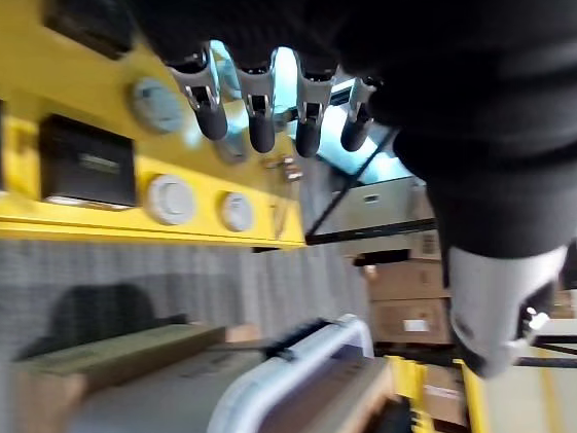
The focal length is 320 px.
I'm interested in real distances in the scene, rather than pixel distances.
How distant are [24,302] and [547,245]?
736 millimetres

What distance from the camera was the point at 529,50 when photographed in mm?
40

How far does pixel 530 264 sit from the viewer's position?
67 millimetres

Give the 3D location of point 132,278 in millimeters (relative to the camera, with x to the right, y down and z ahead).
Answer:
(-361, 144, 744)

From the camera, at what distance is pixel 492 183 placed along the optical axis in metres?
0.057

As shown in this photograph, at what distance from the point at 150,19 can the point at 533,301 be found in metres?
0.101

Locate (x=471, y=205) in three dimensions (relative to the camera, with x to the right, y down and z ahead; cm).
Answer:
(3.7, -0.2, 6.4)

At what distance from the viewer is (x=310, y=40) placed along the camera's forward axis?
6.3 centimetres

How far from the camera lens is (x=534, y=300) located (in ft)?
0.244

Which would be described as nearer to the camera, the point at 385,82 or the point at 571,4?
the point at 571,4

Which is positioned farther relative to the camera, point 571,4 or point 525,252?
point 525,252

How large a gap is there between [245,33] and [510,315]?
0.091 meters

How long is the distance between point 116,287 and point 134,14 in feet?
2.480

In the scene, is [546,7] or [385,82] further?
[385,82]

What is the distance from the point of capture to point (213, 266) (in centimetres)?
91.4

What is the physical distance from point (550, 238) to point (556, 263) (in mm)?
10

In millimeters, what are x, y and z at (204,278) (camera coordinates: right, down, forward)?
(-234, 172, 882)

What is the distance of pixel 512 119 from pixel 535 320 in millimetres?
60

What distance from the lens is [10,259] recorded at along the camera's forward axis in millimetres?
576

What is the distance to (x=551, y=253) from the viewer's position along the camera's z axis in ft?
0.207

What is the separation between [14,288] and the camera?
56.3 cm
